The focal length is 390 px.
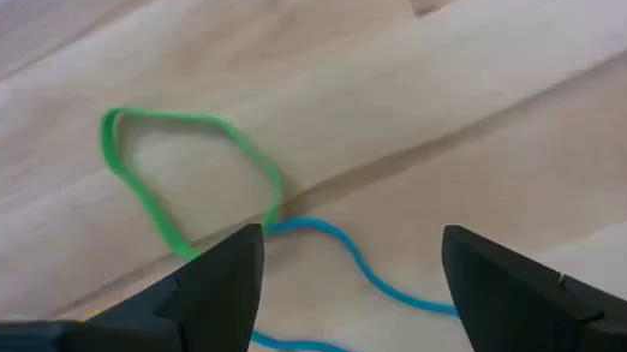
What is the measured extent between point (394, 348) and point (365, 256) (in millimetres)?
36

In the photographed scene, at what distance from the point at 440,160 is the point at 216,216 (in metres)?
0.08

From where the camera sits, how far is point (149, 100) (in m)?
0.14

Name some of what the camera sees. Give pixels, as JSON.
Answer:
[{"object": "green band", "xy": [172, 177]}]

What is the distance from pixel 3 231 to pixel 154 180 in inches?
2.57

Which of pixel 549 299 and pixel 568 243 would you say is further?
pixel 568 243

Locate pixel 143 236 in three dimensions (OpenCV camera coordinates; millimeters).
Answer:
(-62, 22, 143)

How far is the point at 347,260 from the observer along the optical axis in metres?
0.14

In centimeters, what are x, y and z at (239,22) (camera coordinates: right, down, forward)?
(-2.5, -5.2, 13.1)

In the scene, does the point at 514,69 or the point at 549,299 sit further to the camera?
the point at 514,69

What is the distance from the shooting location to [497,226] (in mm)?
131

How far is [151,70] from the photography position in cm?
13.6

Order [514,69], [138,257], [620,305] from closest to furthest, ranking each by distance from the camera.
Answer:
1. [620,305]
2. [514,69]
3. [138,257]

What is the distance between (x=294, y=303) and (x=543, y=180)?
0.10 m

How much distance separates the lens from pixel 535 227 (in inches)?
5.11

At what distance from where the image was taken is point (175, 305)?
0.06 meters

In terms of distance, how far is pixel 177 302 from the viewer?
0.209ft

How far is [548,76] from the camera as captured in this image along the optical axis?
0.405ft
